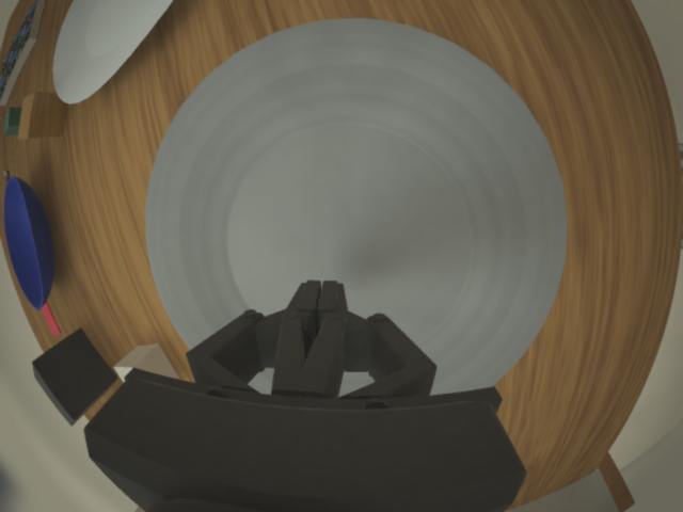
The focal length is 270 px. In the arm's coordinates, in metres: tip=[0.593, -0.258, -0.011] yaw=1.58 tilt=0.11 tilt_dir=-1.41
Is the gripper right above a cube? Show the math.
Cube: pixel (146, 361)
Going straight down, the gripper lands at: (330, 281)
Gap right in the picture ≈ -0.160 m
Gap up in the picture ≈ -0.083 m
Picture right, in the arm's axes = (cos(yaw), sin(yaw)) = (cos(1.58), sin(1.58)) = (-0.009, 1.000)
Picture up, in the arm's axes = (-sin(yaw), cos(yaw)) = (-1.000, -0.009)
Move = gap right · picture right + gap up · picture up = -0.160 · (-0.009, 1.000) + (-0.083) · (-1.000, -0.009) = (0.084, -0.159) m
Target = tip + move = (0.593, -0.258) + (0.084, -0.159) = (0.677, -0.417) m
Distance to move = √(0.084² + (-0.159)²) = 0.180 m
Lined up (within 0.02 m)? 0.180 ≥ 0.02, so no
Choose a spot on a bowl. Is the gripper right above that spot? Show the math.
Bowl: pixel (41, 241)
Going straight down, the gripper lands at: (330, 281)
Gap right in the picture ≈ -0.305 m
Gap up in the picture ≈ 0.024 m
Picture right, in the arm's axes = (cos(yaw), sin(yaw)) = (cos(1.58), sin(1.58)) = (-0.009, 1.000)
Picture up, in the arm's axes = (-sin(yaw), cos(yaw)) = (-1.000, -0.009)
Move = gap right · picture right + gap up · picture up = -0.305 · (-0.009, 1.000) + 0.024 · (-1.000, -0.009) = (-0.021, -0.305) m
Target = tip + move = (0.593, -0.258) + (-0.021, -0.305) = (0.572, -0.563) m
Distance to move = √((-0.021)² + (-0.305)²) = 0.306 m
Lined up (within 0.02 m)? 0.306 ≥ 0.02, so no
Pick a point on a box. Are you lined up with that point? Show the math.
Box: pixel (75, 374)
Going straight down, the gripper lands at: (330, 281)
Gap right in the picture ≈ -0.304 m
Gap up in the picture ≈ -0.134 m
Picture right, in the arm's axes = (cos(yaw), sin(yaw)) = (cos(1.58), sin(1.58)) = (-0.009, 1.000)
Picture up, in the arm's axes = (-sin(yaw), cos(yaw)) = (-1.000, -0.009)
Move = gap right · picture right + gap up · picture up = -0.304 · (-0.009, 1.000) + (-0.134) · (-1.000, -0.009) = (0.137, -0.303) m
Target = tip + move = (0.593, -0.258) + (0.137, -0.303) = (0.730, -0.561) m
Distance to move = √(0.137² + (-0.303)²) = 0.333 m
Lined up (within 0.02 m)? 0.333 ≥ 0.02, so no
